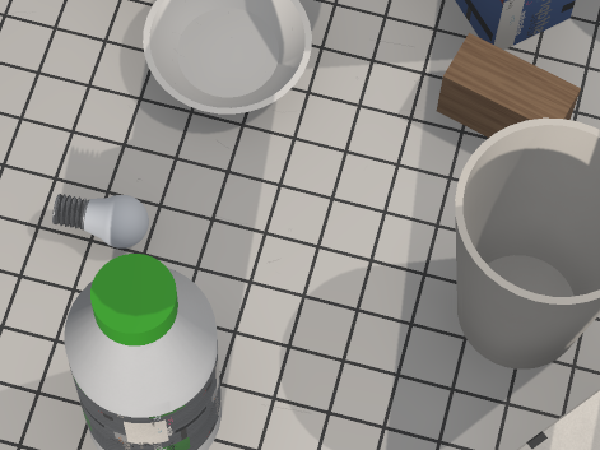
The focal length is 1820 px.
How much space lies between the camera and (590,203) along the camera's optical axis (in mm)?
735

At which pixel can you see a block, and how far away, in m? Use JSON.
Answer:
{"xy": [501, 89], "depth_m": 0.789}

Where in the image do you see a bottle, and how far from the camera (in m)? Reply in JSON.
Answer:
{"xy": [145, 366], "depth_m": 0.654}

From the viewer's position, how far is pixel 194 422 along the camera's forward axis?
2.323ft

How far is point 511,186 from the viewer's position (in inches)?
29.00

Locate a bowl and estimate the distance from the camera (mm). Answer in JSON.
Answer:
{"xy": [227, 40], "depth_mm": 830}

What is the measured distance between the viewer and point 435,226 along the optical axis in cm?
80.0

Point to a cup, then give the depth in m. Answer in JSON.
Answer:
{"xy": [547, 237], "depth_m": 0.773}

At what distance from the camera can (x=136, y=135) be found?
0.81 m

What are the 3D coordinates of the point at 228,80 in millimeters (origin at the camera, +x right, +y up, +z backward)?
(-32, 65, -821)

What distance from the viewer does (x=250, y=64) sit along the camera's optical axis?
825 millimetres

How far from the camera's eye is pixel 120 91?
82.3 centimetres

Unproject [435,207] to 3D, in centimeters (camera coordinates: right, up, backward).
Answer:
(6.0, 0.8, -80.3)

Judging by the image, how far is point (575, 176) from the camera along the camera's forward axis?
727 millimetres
